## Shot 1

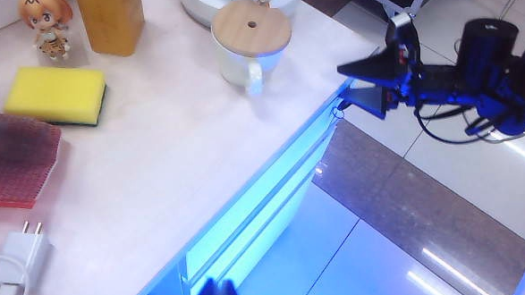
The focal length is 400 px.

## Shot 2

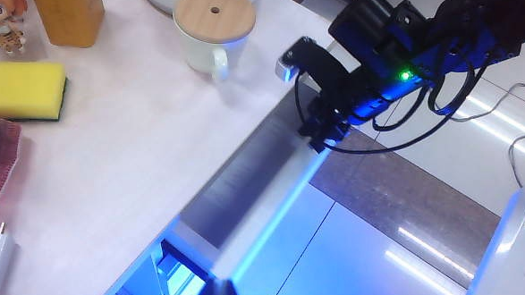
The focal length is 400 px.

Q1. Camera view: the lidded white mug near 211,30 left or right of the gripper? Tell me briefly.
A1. Should be left.

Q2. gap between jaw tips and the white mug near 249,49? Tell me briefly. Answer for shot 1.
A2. 42.8cm.

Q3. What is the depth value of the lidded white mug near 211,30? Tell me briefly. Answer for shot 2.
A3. 49.9cm or so.

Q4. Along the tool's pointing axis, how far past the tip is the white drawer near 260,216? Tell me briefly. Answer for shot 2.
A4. Roughly 30.8cm ahead of the tips.

